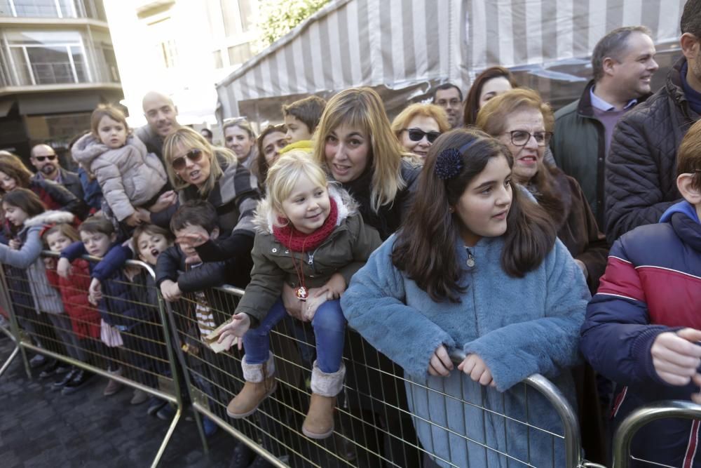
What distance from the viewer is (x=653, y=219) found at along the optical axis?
1796 millimetres

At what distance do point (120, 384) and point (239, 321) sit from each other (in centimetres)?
283

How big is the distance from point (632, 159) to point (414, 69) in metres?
4.32

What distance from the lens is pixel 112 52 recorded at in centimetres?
2166

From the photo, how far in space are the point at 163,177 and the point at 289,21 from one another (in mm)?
8825

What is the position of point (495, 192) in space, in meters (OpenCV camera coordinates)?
(0.48, -0.14, 1.42)

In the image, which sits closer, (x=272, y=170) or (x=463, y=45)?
(x=272, y=170)

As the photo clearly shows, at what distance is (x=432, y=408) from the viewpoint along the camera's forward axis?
1618 mm

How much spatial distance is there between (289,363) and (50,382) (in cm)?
332

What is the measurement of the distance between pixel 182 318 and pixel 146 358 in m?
0.87

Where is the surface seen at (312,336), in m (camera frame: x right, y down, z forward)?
(-0.19, 0.52, 2.21)

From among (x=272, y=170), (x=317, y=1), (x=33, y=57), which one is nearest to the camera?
(x=272, y=170)

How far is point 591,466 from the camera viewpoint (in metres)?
1.25

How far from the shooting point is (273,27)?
11.3 metres

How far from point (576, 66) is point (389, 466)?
14.3ft

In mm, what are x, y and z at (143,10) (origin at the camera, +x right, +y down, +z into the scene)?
(-8389, -9056, 17500)

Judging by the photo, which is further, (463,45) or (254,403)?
(463,45)

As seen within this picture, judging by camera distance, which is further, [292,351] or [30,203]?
[30,203]

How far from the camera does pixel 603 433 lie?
1.81m

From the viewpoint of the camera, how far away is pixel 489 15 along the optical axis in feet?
16.2

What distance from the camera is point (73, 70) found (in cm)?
2023

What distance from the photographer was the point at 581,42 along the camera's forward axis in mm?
4547

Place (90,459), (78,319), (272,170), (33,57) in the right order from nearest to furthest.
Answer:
(272,170), (90,459), (78,319), (33,57)
